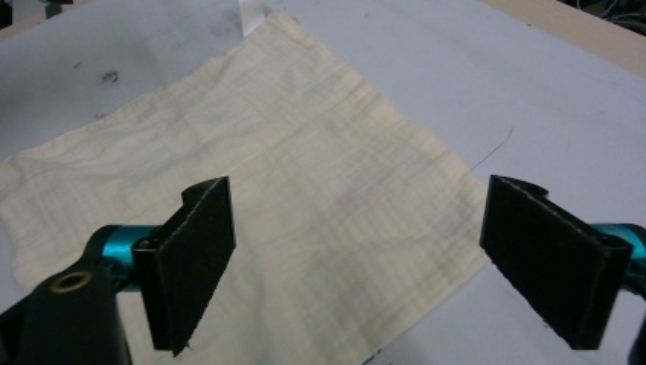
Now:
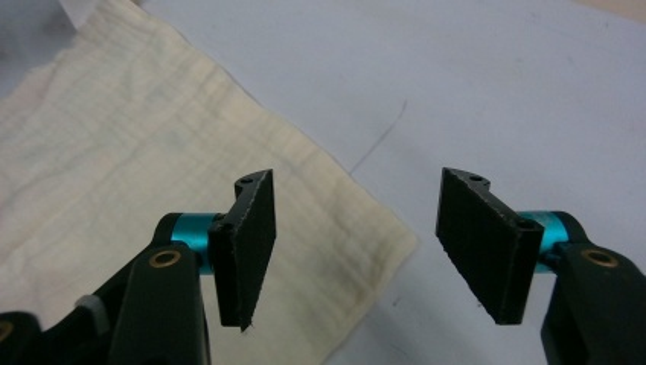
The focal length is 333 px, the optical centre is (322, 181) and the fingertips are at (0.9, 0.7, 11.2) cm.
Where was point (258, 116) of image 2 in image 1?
[399, 120]
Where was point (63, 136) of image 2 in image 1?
[237, 110]
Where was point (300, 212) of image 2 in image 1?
[434, 191]
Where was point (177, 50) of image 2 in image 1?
[330, 63]
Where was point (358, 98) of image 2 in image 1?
[477, 119]
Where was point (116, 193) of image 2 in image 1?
[288, 156]
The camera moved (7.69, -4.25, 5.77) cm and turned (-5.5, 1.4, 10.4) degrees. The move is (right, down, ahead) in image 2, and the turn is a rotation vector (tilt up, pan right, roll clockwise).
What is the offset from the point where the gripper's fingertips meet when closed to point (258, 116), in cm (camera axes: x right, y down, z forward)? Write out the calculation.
Match in image 1: (399, 120)
Lens distortion: small
With the camera's turn undone = (399, 120) rotated by (5.5, -1.4, -10.4) degrees = (377, 74)
Disparity in x = 377 - 258 = 119 px
Pixels from centre = 377 - 322 = 55 px
Depth = (focal length * move right - pixels from centre * move ahead) / disparity = (333 * 7.69 - 55 * 5.77) / 119 = (2560.77 - 317.35) / 119 = 2243.42 / 119 = 18.9 cm
Right of the camera = (x - centre x) * depth / focal length = (258 - 322) * 18.9 / 333 = -3.6 cm
Down from the camera = (y - centre y) * depth / focal length = (116 - 181) * 18.9 / 333 = -3.7 cm
Offset = (right, down, depth) - fingertips = (-3.6, -3.7, 18.9) - (0.9, 0.7, 11.2) = (-4.5, -4.4, 7.7) cm
If I closed now, would that point be between the fingertips? no
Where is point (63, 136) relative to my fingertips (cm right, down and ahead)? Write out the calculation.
Match in image 1: (237, 110)
Lens distortion: small
With the camera's turn undone = (237, 110) rotated by (5.5, -1.4, -10.4) degrees = (211, 93)
Disparity in x = 211 - 63 = 148 px
Pixels from centre = 211 - 322 = -111 px
Depth = (focal length * move right - pixels from centre * move ahead) / disparity = (333 * 7.69 - (-111) * 5.77) / 148 = (2560.77 - (-640.47)) / 148 = 3201.24 / 148 = 21.6 cm
Right of the camera ~ -17.0 cm
Down from the camera ~ -3.0 cm
Offset = (right, down, depth) - fingertips = (-17.0, -3.0, 21.6) - (0.9, 0.7, 11.2) = (-17.9, -3.7, 10.4) cm
If I closed now, would that point be between the fingertips? no
